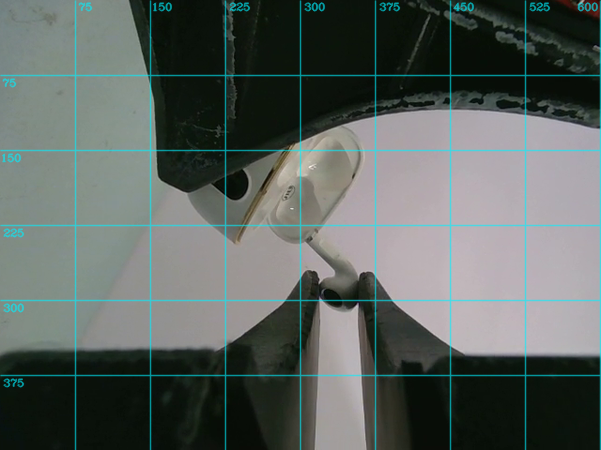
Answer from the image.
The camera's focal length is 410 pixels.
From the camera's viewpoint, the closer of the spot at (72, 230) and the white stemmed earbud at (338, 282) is the white stemmed earbud at (338, 282).
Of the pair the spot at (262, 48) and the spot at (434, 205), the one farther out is the spot at (434, 205).
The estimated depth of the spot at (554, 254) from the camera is 72 centimetres.
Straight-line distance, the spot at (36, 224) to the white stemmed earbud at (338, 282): 44 centimetres.
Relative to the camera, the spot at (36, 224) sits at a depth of 46 centimetres.
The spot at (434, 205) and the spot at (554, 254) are 25 centimetres apart.
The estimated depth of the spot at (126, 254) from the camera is 76 centimetres.
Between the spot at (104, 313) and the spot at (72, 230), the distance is 29 centimetres.
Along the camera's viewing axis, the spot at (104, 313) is 77 centimetres out.
